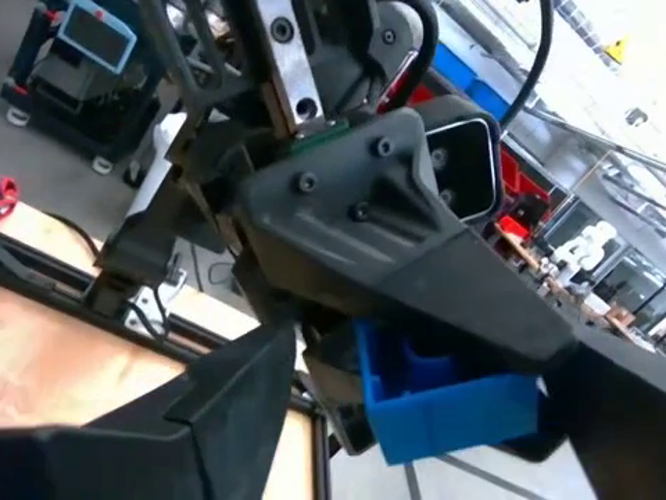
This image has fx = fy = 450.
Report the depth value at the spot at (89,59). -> About 2.39 m.
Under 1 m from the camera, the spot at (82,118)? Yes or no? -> No.
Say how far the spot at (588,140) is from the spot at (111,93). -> About 4.30 m.
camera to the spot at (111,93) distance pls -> About 2.57 m.
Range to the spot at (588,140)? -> About 4.43 m.
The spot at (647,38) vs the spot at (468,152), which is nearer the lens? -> The spot at (468,152).
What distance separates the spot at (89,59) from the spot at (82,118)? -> About 0.37 m.
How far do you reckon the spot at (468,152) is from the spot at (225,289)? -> About 2.39 m.
